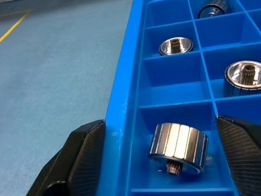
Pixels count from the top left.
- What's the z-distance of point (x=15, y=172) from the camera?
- Depth: 19.5cm.
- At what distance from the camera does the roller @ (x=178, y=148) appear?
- Approximately 11.1cm.
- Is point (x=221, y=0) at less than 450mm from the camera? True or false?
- True
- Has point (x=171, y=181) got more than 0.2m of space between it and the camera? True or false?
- False
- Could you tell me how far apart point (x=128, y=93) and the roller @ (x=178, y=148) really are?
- Best guess: 4.5cm.
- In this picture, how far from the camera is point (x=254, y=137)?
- Point (x=254, y=137) sits about 7.0cm away.
